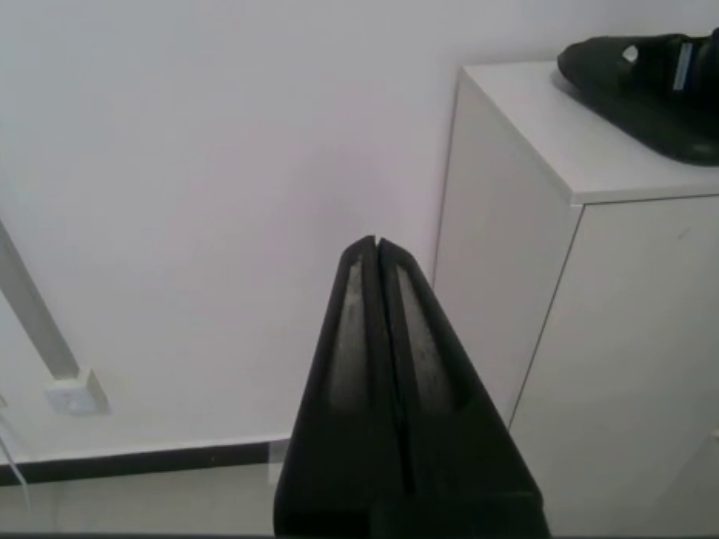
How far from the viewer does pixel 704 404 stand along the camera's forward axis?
0.50 meters

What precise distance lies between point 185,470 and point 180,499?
0.05 meters

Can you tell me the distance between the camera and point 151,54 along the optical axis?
491 millimetres

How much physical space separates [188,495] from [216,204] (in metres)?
0.59

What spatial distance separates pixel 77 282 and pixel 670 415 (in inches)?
27.56

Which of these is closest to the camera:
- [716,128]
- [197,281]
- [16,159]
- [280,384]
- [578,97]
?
[716,128]

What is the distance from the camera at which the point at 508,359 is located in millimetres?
456

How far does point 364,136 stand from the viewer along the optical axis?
1.880 feet

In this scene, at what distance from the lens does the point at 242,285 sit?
2.244 feet

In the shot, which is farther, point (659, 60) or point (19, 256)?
point (19, 256)

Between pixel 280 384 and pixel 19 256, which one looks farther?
pixel 280 384

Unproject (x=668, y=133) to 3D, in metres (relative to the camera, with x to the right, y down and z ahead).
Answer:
(0.209, -0.092, 0.354)

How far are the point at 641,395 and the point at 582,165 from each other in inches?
9.67

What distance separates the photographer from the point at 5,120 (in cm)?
51.0

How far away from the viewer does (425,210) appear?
2.106 feet

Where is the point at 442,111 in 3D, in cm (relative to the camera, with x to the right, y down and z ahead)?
(9.0, -17.3, 56.4)

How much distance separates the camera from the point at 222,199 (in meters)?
0.60

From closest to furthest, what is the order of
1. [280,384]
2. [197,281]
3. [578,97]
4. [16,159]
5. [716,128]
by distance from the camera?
[716,128] → [578,97] → [16,159] → [197,281] → [280,384]

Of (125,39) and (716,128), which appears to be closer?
(716,128)

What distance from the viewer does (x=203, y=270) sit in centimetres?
66.1

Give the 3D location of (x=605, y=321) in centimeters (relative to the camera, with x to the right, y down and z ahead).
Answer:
(18.3, 3.9, 38.7)

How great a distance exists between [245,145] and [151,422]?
0.55 meters

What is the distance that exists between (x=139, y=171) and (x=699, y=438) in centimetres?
67.8
